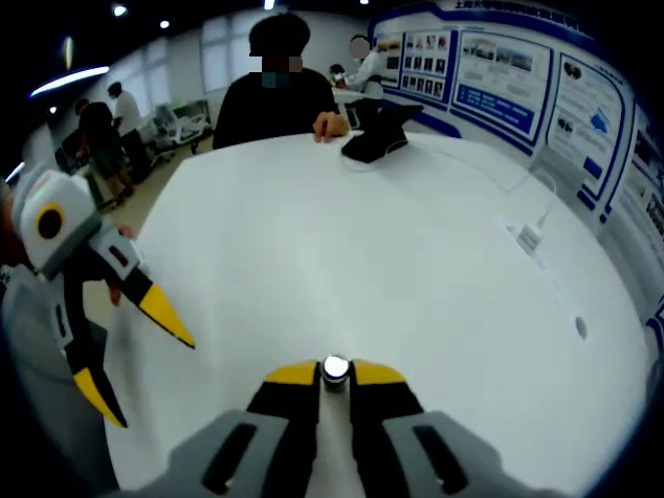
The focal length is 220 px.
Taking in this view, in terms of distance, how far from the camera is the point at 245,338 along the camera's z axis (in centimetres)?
16.1

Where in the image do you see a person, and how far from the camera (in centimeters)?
[275,93], 56.3 centimeters

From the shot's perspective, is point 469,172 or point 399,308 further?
point 469,172

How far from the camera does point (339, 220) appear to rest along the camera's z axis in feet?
0.890

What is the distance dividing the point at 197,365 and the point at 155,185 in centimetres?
315.6

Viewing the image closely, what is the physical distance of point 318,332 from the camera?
6.63 inches

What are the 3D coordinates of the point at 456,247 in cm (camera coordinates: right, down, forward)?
(15.3, -0.3, 24.2)

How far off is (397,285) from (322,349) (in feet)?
0.310

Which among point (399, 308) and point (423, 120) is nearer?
point (399, 308)

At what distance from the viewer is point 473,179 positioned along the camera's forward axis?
40.2 cm

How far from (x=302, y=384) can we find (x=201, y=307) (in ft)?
0.501

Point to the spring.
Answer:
(335, 367)

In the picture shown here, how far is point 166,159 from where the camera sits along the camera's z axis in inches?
109.93

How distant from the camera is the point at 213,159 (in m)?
0.440

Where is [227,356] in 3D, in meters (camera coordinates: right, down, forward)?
(-0.084, 0.085, 0.148)

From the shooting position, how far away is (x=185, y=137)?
1.791 metres

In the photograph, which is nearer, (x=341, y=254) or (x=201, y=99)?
(x=341, y=254)

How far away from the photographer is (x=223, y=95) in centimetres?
304.8

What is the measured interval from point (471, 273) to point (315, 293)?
0.574 feet
